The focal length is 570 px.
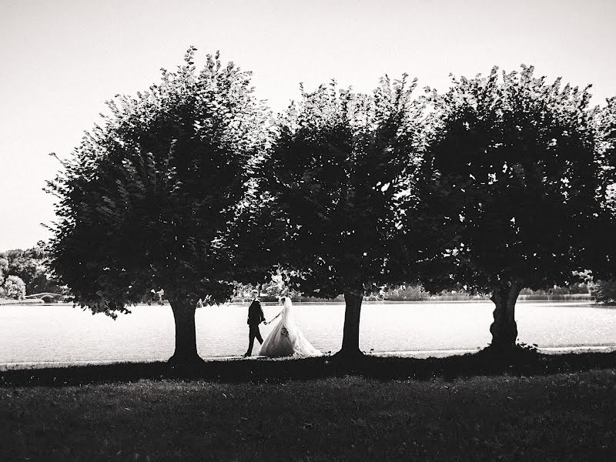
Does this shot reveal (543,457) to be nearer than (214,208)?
Yes

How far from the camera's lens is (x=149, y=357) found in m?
24.1

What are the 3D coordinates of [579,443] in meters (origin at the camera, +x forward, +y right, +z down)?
(8.42, 3.97, 3.11)

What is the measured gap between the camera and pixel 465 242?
2053 cm

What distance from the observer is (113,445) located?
28.0ft

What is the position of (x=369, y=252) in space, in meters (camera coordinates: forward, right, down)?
(19.17, 2.04, 0.73)

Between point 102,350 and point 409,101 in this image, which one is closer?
point 409,101

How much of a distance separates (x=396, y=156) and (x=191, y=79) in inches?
302

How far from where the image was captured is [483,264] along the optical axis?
20317mm

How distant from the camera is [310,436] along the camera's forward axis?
9.13 m

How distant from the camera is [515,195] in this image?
65.4ft

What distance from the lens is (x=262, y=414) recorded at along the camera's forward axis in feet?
35.1

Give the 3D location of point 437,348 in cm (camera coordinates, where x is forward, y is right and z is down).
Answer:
(2719, 614, 556)

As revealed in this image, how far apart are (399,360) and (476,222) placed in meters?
5.57

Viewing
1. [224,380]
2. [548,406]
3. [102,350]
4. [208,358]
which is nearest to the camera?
[548,406]

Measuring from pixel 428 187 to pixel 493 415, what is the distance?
10193 millimetres

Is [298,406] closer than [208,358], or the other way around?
[298,406]

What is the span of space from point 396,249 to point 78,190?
35.4 feet

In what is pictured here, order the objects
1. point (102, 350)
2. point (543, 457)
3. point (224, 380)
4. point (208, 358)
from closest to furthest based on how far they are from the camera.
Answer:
point (543, 457)
point (224, 380)
point (208, 358)
point (102, 350)

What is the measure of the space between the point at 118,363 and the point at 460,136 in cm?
1464

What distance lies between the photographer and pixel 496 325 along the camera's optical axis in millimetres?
22483

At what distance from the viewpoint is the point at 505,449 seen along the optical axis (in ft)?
27.2

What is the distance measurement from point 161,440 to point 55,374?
379 inches
